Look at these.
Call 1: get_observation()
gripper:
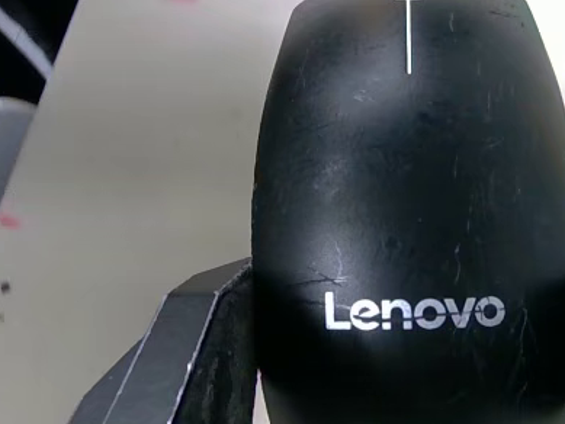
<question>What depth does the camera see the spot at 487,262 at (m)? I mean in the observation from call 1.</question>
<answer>0.078</answer>
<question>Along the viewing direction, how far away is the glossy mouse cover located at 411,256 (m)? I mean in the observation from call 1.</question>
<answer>0.080</answer>
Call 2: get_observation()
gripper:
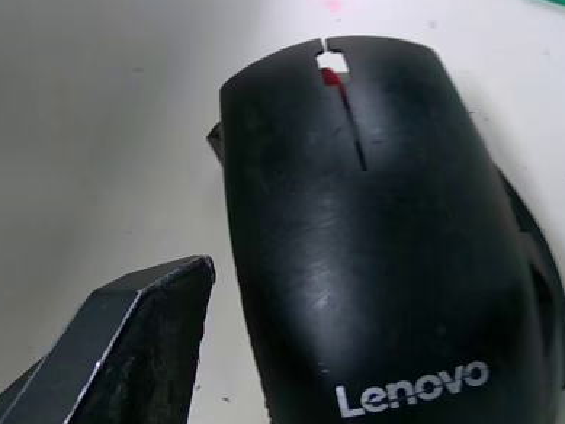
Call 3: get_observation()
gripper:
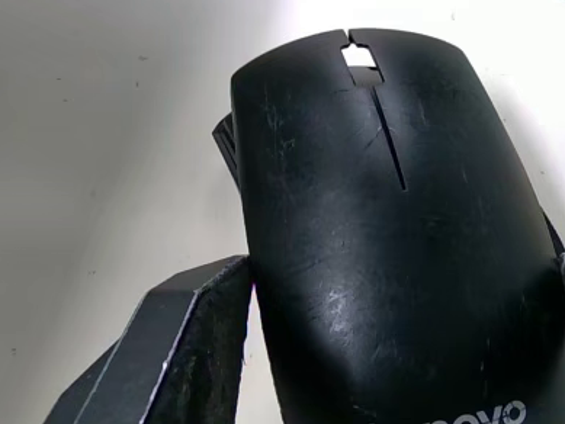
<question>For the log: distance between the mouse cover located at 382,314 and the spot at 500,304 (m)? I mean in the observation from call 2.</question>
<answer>0.023</answer>
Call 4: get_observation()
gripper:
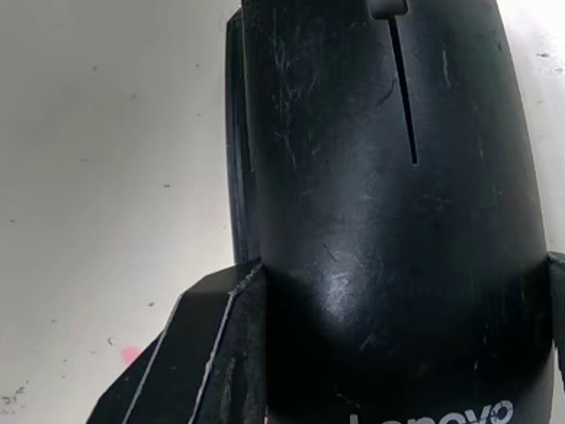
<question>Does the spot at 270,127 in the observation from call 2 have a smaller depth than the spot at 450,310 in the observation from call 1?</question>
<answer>no</answer>
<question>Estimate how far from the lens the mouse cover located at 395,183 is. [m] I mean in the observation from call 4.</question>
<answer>0.089</answer>
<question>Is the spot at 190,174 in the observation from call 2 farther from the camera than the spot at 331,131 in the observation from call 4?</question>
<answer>yes</answer>
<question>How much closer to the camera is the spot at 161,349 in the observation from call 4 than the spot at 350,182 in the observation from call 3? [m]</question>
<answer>0.043</answer>
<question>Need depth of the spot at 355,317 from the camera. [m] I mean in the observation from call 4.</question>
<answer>0.083</answer>
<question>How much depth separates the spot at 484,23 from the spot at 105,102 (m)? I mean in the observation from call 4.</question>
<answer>0.051</answer>
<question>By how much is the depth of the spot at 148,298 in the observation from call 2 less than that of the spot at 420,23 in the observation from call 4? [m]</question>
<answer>0.022</answer>
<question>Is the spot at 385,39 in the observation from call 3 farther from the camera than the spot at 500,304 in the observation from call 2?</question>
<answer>yes</answer>
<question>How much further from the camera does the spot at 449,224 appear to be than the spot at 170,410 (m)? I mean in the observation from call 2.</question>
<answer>0.034</answer>
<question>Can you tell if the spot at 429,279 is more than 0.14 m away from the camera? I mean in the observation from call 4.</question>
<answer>no</answer>
